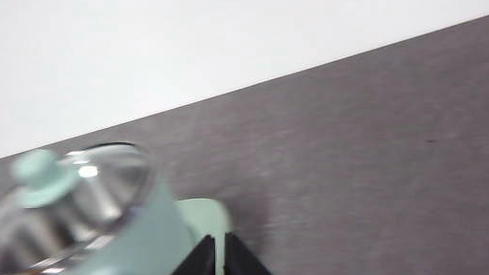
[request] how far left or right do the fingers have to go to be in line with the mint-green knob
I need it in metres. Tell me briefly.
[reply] 0.127 metres left, roughly.
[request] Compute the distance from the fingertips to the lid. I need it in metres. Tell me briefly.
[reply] About 0.241 metres from the lid.
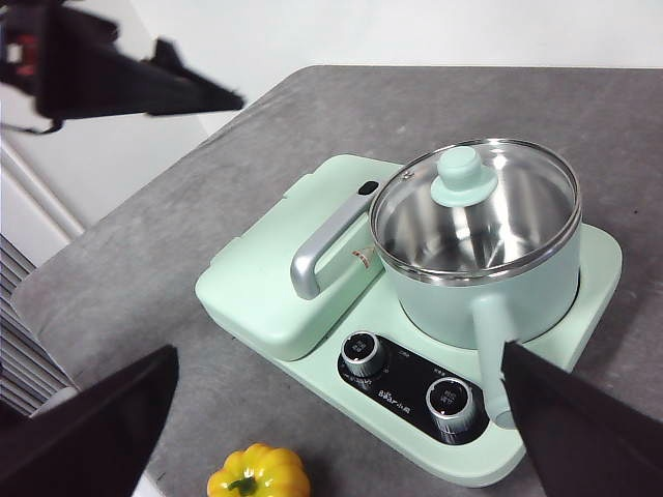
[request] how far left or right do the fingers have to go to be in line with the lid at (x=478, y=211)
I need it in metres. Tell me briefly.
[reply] 0.101 metres right, roughly.
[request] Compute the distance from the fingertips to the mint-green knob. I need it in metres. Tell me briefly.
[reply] About 0.239 metres from the mint-green knob.
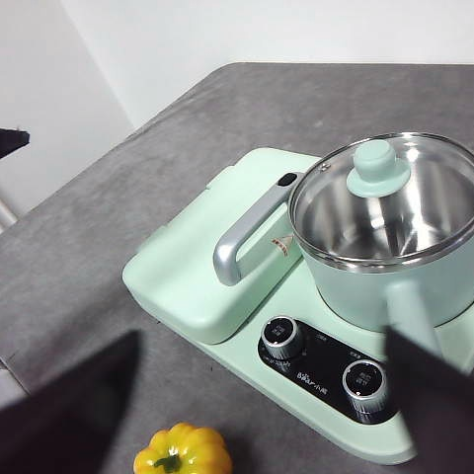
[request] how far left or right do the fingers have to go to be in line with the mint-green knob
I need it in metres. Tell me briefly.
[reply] 0.089 metres right, roughly.
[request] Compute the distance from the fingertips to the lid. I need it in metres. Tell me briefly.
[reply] About 0.252 metres from the lid.
